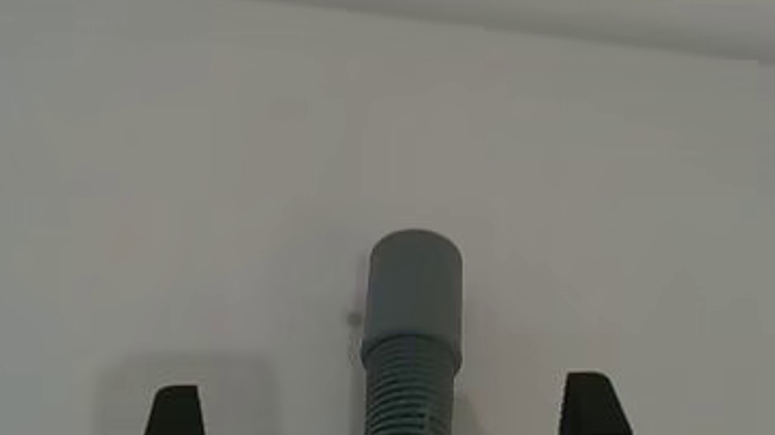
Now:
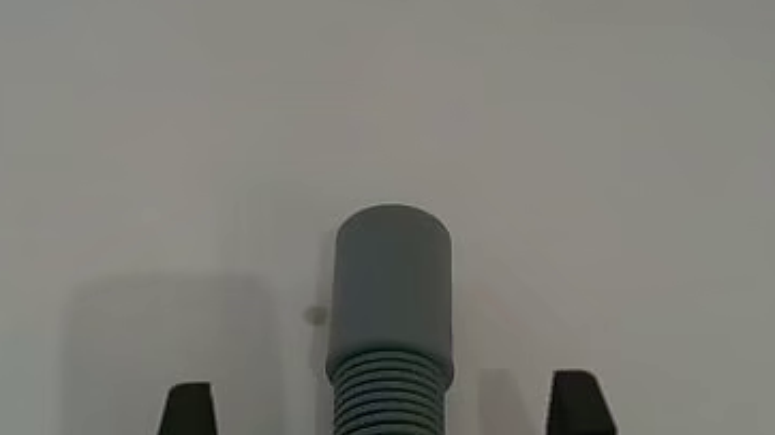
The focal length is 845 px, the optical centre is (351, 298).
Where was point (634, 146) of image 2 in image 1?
[615, 193]
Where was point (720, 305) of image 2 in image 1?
[681, 318]
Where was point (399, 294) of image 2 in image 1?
[419, 298]
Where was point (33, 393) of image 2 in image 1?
[128, 377]
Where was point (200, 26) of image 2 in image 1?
[260, 94]
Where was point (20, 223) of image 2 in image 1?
[116, 248]
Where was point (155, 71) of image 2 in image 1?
[224, 129]
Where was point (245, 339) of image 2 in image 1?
[296, 339]
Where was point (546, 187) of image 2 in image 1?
[542, 224]
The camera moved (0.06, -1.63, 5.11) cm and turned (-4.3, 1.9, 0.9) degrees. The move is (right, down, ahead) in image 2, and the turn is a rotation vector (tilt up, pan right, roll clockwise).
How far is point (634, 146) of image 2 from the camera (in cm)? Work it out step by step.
Same point in image 1: (615, 193)
Lens distortion: small
Corrected for the turn = (615, 193) rotated by (4.3, -1.9, -0.9) degrees = (585, 125)
Shift in x = 585 - 634 = -49 px
Pixels from centre = 585 - 351 = 234 px
Depth = (focal length * move right - pixels from centre * move ahead) / shift = (845 * 0.06 - 234 * 5.11) / (-49) = (50.7 - 1195.74) / (-49) = -1145.04 / (-49) = 23.4 cm
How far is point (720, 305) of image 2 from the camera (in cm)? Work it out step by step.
Same point in image 1: (681, 318)
Lens distortion: small
Corrected for the turn = (681, 318) rotated by (4.3, -1.9, -0.9) degrees = (649, 250)
Shift in x = 649 - 720 = -71 px
Pixels from centre = 649 - 351 = 298 px
Depth = (focal length * move right - pixels from centre * move ahead) / shift = (845 * 0.06 - 298 * 5.11) / (-71) = (50.7 - 1522.78) / (-71) = -1472.08 / (-71) = 20.7 cm
